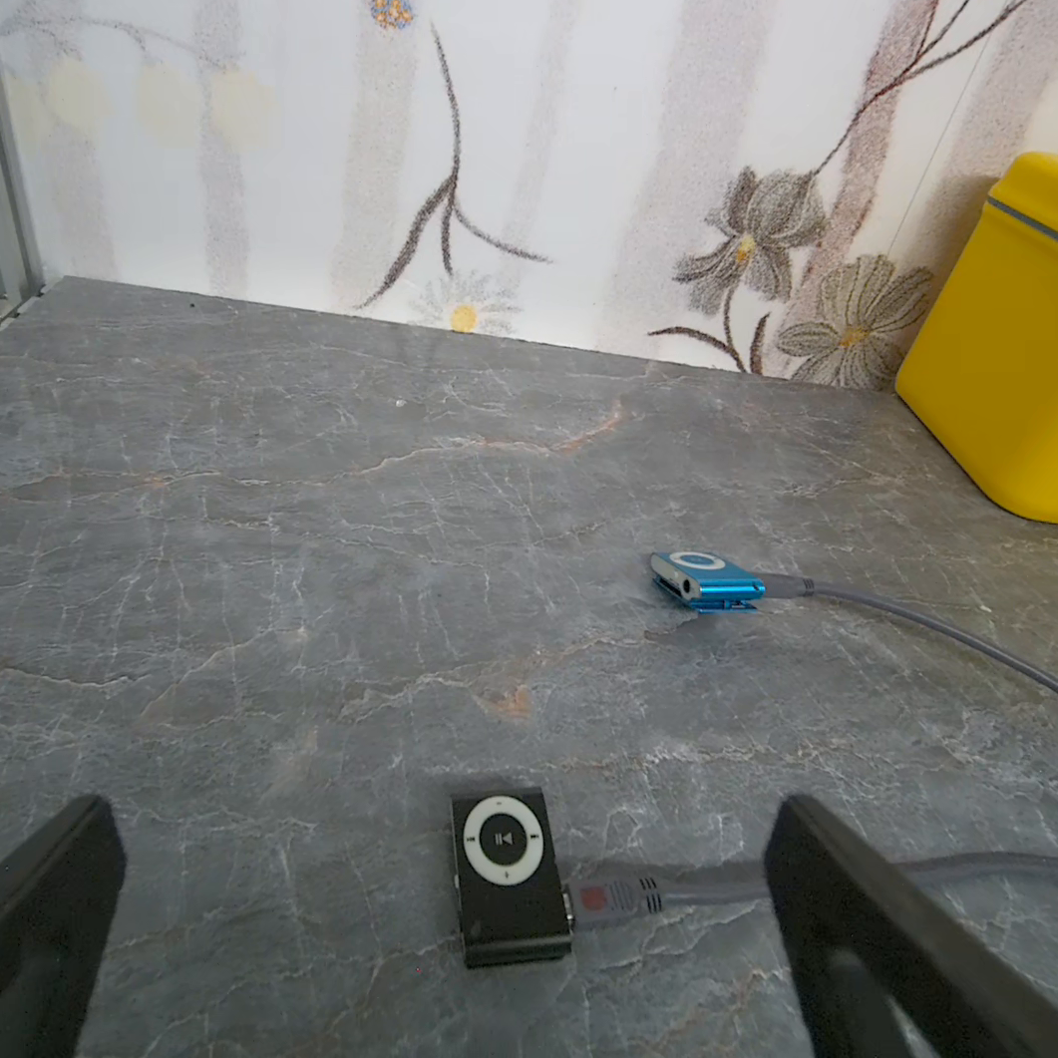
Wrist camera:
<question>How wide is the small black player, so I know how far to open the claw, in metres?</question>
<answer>It's about 0.028 m across.</answer>
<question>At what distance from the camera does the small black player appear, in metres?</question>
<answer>Around 0.175 m.</answer>
